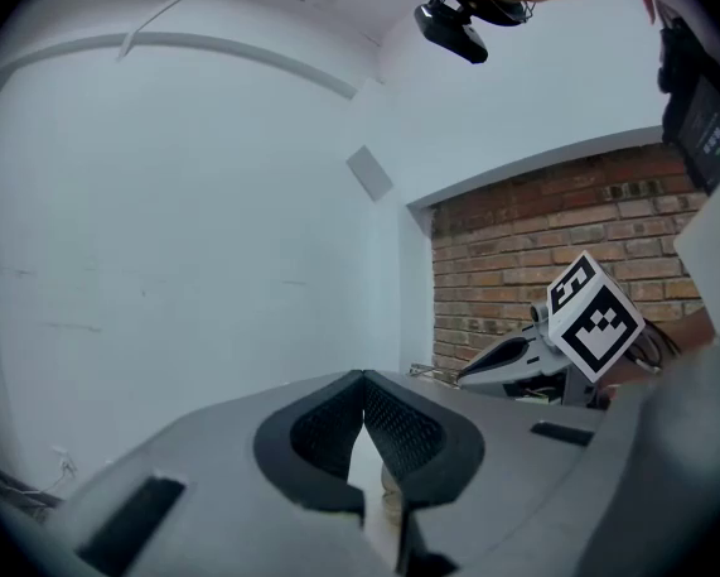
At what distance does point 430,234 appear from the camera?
0.84m

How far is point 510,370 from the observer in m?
0.16

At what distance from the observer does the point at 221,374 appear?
0.49m

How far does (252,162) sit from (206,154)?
6.65 inches

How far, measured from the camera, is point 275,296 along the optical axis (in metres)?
0.60

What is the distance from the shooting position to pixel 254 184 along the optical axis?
1.824ft

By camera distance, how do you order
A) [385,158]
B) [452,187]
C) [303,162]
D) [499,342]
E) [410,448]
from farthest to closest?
[385,158], [303,162], [452,187], [499,342], [410,448]

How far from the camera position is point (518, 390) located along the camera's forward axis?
137 mm

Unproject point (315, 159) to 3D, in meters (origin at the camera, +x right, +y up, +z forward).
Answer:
(-0.187, 0.539, 0.688)

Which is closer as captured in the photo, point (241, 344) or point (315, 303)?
point (241, 344)

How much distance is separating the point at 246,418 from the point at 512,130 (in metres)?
0.81

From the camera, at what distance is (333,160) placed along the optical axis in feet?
2.42

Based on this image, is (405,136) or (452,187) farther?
(405,136)

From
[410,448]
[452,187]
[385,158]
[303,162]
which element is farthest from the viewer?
[385,158]

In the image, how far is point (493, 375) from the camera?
0.548 ft

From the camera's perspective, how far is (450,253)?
75.8 centimetres

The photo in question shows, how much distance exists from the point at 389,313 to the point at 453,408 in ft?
2.35

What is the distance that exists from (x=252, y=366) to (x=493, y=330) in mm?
836

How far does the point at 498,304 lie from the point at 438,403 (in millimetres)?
701

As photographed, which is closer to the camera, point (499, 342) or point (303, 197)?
point (499, 342)

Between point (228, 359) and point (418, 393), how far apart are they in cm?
63.0

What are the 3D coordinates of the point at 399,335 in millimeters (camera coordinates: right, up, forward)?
(153, -184, 730)

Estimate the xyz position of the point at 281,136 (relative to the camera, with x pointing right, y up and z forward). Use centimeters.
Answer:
(-31.7, 60.6, 60.2)
